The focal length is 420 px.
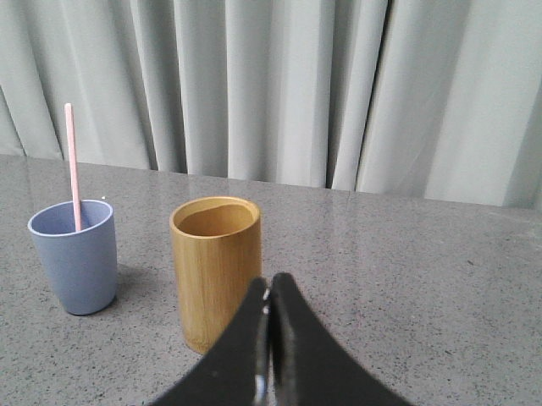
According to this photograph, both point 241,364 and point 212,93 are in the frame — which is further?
point 212,93

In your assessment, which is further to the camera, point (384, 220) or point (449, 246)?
point (384, 220)

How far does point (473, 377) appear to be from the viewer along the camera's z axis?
1.207 ft

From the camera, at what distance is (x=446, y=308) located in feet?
1.48

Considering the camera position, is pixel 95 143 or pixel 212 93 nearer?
pixel 212 93

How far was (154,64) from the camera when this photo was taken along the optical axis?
29.63 inches

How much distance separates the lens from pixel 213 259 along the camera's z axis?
13.49 inches

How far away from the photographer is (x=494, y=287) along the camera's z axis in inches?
19.13

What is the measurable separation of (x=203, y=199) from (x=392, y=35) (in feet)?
1.33

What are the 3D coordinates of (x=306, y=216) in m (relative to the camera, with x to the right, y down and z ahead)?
(0.059, 0.036, 0.650)

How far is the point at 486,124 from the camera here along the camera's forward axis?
65.2cm

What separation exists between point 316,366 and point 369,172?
0.67 metres

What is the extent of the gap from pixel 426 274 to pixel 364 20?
0.37 m

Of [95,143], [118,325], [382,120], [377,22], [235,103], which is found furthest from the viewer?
[95,143]

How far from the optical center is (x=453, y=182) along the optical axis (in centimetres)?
71.3

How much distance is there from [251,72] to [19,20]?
0.45 metres

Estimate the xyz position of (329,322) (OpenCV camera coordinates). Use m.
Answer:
(0.063, 0.134, 0.431)

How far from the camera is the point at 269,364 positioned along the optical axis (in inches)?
3.07

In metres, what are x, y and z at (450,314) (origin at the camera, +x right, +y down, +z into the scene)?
(0.192, 0.128, 0.443)

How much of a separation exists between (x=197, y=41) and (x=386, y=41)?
318 millimetres

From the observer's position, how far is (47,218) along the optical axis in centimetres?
43.4

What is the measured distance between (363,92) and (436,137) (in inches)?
5.89

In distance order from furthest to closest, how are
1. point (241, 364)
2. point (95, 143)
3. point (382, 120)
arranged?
point (95, 143), point (382, 120), point (241, 364)
